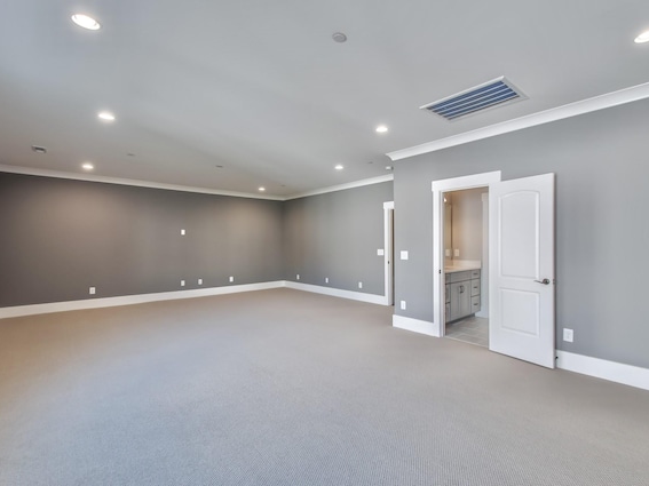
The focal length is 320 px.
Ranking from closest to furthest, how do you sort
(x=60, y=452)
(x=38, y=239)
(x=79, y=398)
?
(x=60, y=452) → (x=79, y=398) → (x=38, y=239)

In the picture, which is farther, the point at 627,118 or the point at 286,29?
the point at 627,118

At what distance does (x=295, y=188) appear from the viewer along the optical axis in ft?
26.7

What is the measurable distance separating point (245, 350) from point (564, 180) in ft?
13.5

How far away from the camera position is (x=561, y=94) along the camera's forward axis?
308 cm

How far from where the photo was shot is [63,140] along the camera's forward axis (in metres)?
4.40

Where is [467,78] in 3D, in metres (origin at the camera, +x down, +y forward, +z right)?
(-1.41, 2.76, 1.22)

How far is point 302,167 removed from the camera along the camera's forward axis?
600cm

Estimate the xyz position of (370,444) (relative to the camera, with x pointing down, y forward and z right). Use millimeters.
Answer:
(1359, 2174, 307)

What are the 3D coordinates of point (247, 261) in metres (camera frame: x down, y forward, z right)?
(0.51, 8.97, -2.15)

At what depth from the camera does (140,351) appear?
4.01 meters

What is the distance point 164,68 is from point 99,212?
548cm

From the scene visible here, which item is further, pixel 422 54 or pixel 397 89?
pixel 397 89

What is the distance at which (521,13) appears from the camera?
1987 mm

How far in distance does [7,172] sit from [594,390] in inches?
360

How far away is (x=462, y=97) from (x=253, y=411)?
3.41 metres

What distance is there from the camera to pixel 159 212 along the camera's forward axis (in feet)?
24.8

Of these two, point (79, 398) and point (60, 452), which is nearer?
point (60, 452)

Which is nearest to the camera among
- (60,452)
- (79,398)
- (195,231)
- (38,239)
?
(60,452)

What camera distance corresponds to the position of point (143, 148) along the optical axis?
15.6 feet

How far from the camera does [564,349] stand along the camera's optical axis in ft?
11.3

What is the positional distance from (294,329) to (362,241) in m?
3.08

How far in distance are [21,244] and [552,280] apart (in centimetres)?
847
